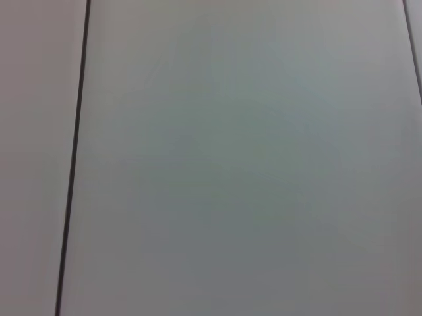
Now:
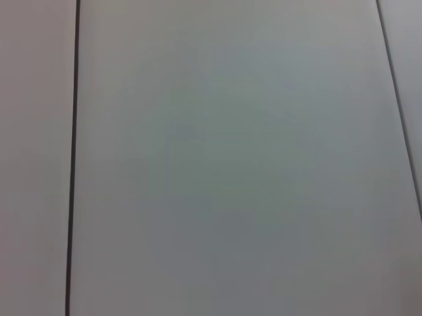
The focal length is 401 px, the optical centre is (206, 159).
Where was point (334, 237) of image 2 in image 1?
[351, 251]
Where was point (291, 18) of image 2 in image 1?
[313, 16]
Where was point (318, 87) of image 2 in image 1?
[339, 90]
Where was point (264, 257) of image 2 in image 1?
[274, 269]
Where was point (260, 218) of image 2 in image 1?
[271, 226]
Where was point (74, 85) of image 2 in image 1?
[80, 74]
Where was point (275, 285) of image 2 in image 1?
[285, 300]
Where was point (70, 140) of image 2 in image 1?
[73, 132]
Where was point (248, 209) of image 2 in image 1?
[259, 215]
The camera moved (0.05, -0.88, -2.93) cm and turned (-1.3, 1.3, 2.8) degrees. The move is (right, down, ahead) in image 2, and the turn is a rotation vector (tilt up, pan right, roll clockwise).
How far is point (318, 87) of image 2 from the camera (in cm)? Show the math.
Same point in image 1: (339, 90)
Lens distortion: small
With the camera's turn undone = (339, 90) rotated by (1.3, -1.3, -2.8) degrees = (326, 75)
Shift in y = 75 - 87 = -12 px
Pixels from centre = 75 - 159 = -84 px
Depth = (focal length × move down - pixels from centre × move ahead) / shift = (401 × (-0.88) - (-84) × (-2.93)) / (-12) = (-352.88 - 246.12) / (-12) = -599 / (-12) = 49.9 cm
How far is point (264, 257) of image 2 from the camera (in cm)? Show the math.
Same point in image 1: (274, 269)
Lens distortion: small
With the camera's turn undone = (274, 269) rotated by (1.3, -1.3, -2.8) degrees = (269, 256)
Shift in x = 269 - 264 = 5 px, too small to triangulate
Estimated depth ≈ 43.4 cm
